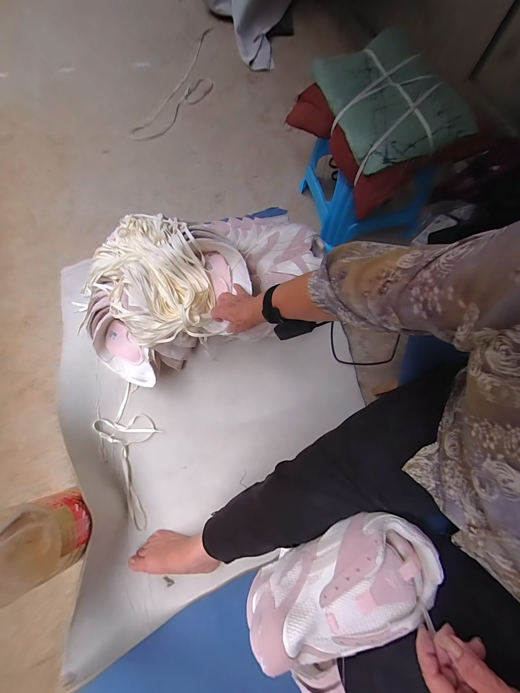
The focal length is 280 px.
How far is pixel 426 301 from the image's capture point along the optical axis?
0.790 feet

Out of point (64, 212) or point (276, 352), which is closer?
point (276, 352)

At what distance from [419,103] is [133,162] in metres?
0.891

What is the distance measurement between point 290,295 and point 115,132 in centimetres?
113.0

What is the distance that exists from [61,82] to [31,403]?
1.298 m

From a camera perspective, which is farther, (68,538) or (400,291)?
(68,538)

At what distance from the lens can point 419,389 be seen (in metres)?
0.431

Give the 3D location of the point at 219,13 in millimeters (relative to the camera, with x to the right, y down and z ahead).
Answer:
(-172, -1422, 1197)

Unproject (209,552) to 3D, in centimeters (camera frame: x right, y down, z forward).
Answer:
(-10.2, 41.9, 57.2)

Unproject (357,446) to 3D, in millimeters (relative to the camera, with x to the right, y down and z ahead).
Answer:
(145, 148, 416)

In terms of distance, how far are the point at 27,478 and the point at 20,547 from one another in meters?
0.360

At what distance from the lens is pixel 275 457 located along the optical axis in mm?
711

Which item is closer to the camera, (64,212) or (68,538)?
(68,538)

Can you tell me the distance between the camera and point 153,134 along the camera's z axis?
1063 mm

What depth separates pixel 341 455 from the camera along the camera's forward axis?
1.364 ft

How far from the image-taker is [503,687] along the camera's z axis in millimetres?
237

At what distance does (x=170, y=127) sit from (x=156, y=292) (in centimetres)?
85.7

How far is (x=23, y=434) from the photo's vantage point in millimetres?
762

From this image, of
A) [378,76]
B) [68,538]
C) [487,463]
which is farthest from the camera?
[378,76]

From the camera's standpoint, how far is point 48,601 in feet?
2.152

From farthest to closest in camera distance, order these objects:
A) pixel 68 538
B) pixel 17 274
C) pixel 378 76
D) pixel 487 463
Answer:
1. pixel 17 274
2. pixel 378 76
3. pixel 68 538
4. pixel 487 463

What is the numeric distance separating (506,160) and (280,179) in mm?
627

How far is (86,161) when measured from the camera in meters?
1.040
